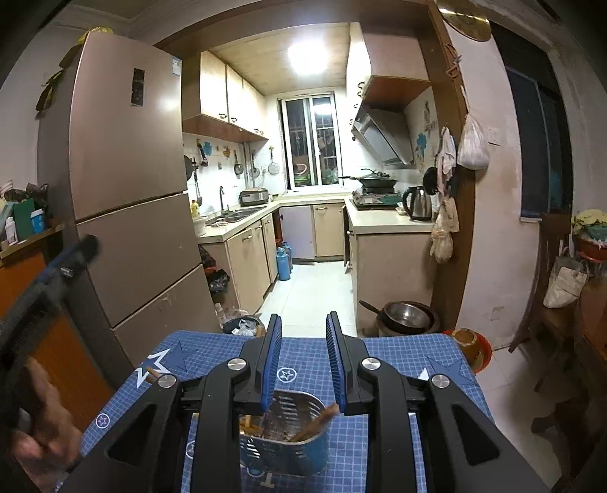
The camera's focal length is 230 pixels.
1. the depth at the spot at (442, 133)?
(A) 257 centimeters
(B) 91 centimeters
(C) 153 centimeters
(B) 91 centimeters
2. camera to the spot at (147, 96) distance pls
(A) 59 centimeters
(B) 36 centimeters
(A) 59 centimeters
3. how far the spot at (398, 96) from the spot at (442, 133)
(A) 161 centimeters
(B) 101 centimeters
(C) 63 centimeters
(C) 63 centimeters
4. Order the spot at (439, 138) and the spot at (398, 96) by distance to the camera: which is closest?
(A) the spot at (439, 138)
(B) the spot at (398, 96)
(A) the spot at (439, 138)
5. how far the spot at (248, 155) from the spot at (439, 138)
(A) 255 centimeters
(B) 133 centimeters
(C) 69 centimeters
(A) 255 centimeters
